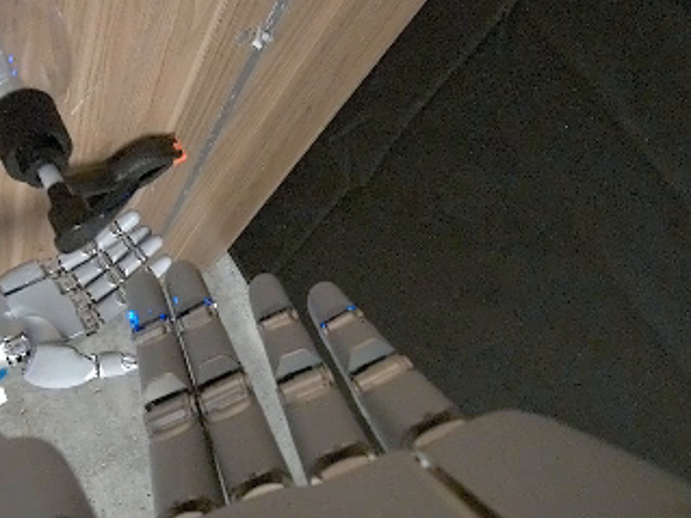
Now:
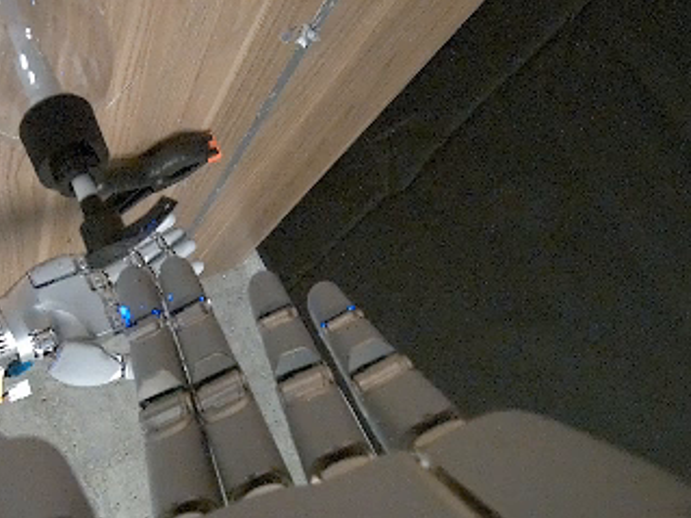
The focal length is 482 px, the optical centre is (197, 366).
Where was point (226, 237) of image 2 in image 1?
[197, 240]
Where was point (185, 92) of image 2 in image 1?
[147, 96]
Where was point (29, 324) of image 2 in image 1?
[0, 331]
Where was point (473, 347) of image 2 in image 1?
[439, 332]
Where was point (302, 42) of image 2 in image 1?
[257, 44]
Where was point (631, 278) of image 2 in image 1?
[579, 255]
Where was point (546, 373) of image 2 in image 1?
[509, 352]
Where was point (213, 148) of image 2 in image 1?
[178, 150]
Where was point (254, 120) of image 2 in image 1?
[217, 122]
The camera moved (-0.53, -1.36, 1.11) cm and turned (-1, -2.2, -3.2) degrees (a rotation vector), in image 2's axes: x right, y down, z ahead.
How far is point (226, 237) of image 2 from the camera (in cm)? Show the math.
In image 1: (197, 240)
Lens distortion: small, but non-square pixels can throw off triangulation
Depth ~ 92.7 cm
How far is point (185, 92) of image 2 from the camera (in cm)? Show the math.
In image 1: (147, 96)
Lens distortion: small, but non-square pixels can throw off triangulation
Depth ~ 47.8 cm
